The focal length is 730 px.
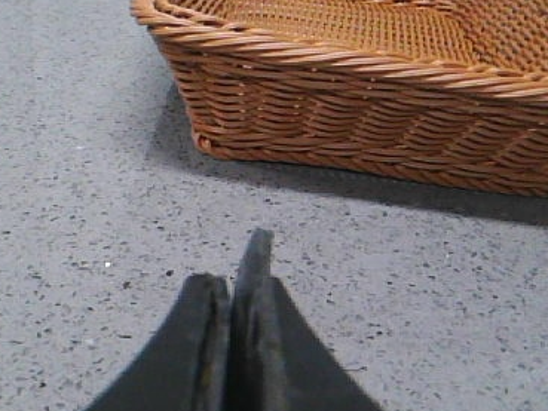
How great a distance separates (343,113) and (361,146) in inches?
0.94

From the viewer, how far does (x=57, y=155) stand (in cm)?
30.5

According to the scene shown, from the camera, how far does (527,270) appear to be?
0.288 metres

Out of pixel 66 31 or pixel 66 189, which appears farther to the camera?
pixel 66 31

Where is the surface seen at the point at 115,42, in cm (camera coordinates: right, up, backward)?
(-9.7, 10.0, -43.8)

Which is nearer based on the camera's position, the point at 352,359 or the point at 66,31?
the point at 352,359

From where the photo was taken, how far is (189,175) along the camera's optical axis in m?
0.309

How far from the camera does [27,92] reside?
0.355 meters

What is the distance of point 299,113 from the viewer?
299 millimetres

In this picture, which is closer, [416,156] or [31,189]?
[31,189]

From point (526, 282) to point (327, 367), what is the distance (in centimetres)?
21.1

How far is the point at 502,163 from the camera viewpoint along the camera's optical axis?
0.319 metres

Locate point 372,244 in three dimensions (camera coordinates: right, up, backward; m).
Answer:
(0.038, -0.015, -0.285)

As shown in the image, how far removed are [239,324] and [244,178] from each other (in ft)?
0.667

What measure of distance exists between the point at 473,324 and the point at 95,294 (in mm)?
126

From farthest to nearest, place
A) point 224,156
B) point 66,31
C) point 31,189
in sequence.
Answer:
point 66,31, point 224,156, point 31,189

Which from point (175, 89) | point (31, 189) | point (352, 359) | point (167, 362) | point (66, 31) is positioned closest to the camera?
point (167, 362)

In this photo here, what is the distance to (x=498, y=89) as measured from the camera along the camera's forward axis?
274 mm

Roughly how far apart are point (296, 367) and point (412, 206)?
23.6cm

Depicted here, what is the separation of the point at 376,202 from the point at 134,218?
105 mm

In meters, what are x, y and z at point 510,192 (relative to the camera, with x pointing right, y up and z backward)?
(0.107, 0.006, -0.338)

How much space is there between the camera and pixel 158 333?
0.321ft

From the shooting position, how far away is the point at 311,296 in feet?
0.820
